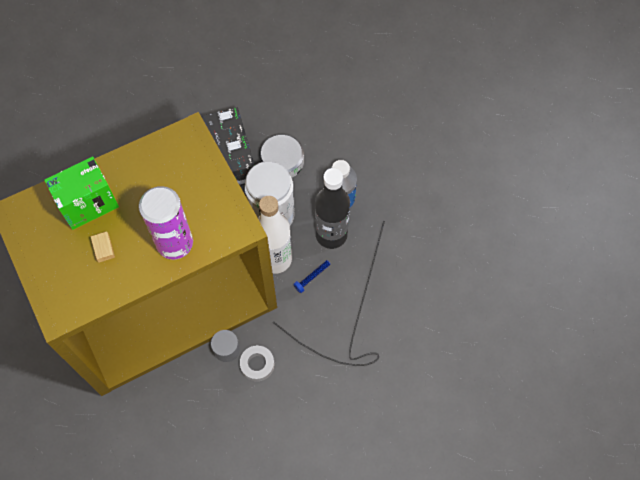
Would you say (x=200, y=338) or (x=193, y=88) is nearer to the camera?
(x=200, y=338)

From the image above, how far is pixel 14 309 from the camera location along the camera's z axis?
1536mm

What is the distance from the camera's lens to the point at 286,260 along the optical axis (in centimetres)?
153.0

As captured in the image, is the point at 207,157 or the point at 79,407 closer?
the point at 207,157

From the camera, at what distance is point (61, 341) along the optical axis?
1.20 metres

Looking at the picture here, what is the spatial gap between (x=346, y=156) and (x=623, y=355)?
62.3cm

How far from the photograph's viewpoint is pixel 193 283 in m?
1.54

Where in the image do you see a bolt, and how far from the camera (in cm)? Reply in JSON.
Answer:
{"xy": [310, 277], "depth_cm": 154.3}

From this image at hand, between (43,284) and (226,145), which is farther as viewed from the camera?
(226,145)

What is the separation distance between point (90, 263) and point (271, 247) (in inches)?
13.20

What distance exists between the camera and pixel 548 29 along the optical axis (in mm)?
1778

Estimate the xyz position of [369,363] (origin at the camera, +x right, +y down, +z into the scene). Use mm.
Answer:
(86, 215, 1494)

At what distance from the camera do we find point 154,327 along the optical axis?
1.50 meters

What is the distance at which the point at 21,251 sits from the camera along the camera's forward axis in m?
1.23

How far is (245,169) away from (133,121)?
27.5cm

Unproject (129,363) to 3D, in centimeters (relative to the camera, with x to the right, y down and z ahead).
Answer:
(-32.9, 21.3, 147.9)

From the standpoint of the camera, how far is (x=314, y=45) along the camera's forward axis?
5.779 ft

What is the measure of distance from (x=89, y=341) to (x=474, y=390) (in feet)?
2.21
